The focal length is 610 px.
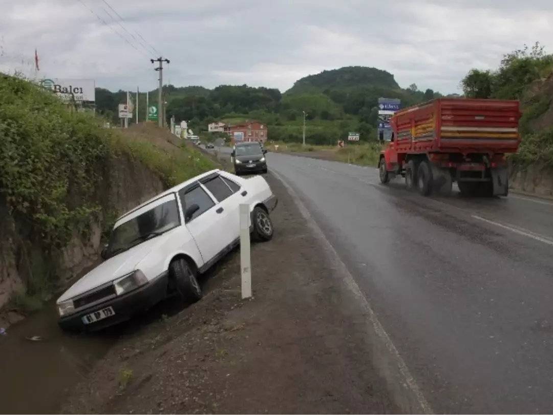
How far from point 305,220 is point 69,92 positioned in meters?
6.55

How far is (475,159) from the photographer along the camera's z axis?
17.5m

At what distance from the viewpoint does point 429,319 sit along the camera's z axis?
6.01m

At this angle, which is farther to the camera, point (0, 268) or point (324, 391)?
point (0, 268)

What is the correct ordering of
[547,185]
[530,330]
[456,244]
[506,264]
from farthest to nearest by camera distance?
[547,185] → [456,244] → [506,264] → [530,330]

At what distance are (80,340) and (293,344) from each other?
310 centimetres

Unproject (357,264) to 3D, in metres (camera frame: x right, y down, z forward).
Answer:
(1.14, 0.80, 8.55)

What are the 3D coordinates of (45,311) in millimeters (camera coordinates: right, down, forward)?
(-3062, 1373, 8057)

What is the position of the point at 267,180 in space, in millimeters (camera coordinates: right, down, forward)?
(-396, -1208, 26874)

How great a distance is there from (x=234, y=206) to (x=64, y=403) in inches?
191

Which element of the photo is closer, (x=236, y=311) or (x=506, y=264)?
(x=236, y=311)

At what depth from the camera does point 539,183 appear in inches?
794

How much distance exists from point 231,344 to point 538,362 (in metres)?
2.59

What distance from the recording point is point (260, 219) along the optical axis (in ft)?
34.9

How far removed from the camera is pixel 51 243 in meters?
8.80

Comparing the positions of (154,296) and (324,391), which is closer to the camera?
(324,391)

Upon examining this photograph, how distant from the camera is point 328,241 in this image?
34.2 feet

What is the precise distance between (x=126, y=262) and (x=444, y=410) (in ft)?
14.5

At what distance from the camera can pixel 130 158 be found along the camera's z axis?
15.0 metres

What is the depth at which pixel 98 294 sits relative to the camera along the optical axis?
7046mm

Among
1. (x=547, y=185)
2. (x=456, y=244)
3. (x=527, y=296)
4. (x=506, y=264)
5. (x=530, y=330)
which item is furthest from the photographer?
(x=547, y=185)

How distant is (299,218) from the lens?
13.4 meters

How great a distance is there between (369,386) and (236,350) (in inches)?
52.5
